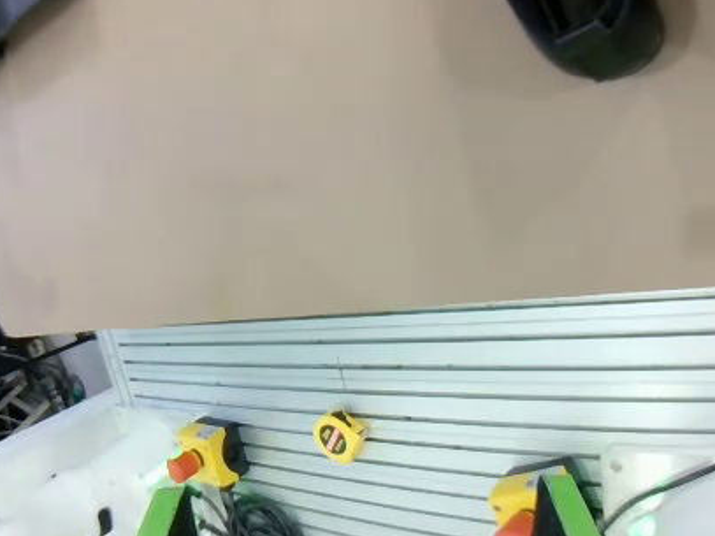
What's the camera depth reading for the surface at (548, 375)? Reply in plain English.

Roughly 56.2 cm.

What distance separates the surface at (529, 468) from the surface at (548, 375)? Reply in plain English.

10.6 cm or so.

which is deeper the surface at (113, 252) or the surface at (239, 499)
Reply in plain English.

The surface at (239, 499) is the more distant one.

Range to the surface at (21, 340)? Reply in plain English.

Roughly 289.5 cm.

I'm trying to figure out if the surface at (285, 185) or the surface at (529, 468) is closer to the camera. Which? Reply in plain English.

That's the surface at (285, 185).

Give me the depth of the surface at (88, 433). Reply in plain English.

186.6 cm.

